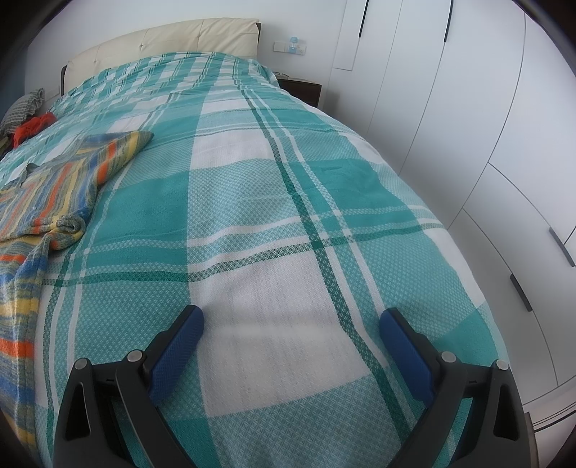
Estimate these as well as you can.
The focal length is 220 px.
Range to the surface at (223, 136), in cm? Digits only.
20.9

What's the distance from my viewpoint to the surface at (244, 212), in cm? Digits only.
13.5

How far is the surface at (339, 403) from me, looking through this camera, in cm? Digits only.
7.4

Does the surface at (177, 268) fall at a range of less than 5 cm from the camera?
nope

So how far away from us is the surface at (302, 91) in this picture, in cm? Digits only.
124.7

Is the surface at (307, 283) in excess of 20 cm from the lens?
nope

